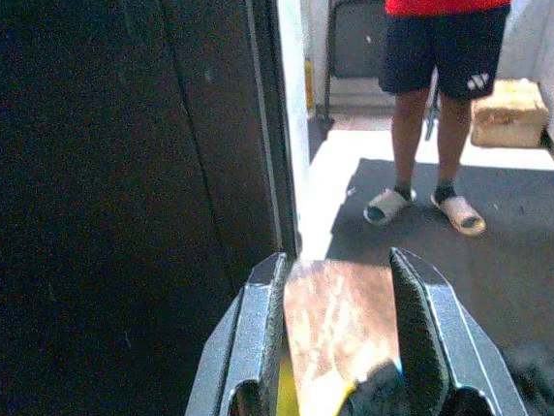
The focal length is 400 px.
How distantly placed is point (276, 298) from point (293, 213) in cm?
107.2

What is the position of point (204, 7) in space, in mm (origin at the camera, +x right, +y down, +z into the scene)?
(-46, -129, 256)

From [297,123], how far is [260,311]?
1069 millimetres

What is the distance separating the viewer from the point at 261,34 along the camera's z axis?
903 mm

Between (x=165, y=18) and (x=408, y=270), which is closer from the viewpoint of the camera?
(x=408, y=270)

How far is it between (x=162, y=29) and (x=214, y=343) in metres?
0.19

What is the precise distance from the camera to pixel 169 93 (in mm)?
226

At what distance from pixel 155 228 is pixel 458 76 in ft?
3.65

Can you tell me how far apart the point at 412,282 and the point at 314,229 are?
4.136 feet

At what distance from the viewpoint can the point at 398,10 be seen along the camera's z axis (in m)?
1.06

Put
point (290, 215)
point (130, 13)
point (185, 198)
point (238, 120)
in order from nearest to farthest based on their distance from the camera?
point (130, 13)
point (185, 198)
point (238, 120)
point (290, 215)

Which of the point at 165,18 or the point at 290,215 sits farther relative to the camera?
the point at 290,215

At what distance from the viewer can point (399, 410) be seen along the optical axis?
15.48 inches

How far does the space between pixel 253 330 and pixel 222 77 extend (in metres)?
0.24

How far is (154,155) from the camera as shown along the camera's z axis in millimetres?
217

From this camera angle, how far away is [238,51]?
0.30 meters

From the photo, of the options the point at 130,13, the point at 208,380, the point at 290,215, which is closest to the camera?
the point at 208,380

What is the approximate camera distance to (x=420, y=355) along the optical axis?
8.0 centimetres

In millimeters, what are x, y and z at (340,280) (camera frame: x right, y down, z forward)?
(185, 214, 1146)

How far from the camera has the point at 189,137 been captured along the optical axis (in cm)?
24.8

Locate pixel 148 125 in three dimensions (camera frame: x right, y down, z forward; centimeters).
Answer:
(-6.8, -4.3, 21.1)

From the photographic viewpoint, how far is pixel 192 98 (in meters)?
0.25

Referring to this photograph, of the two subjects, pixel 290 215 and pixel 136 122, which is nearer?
pixel 136 122
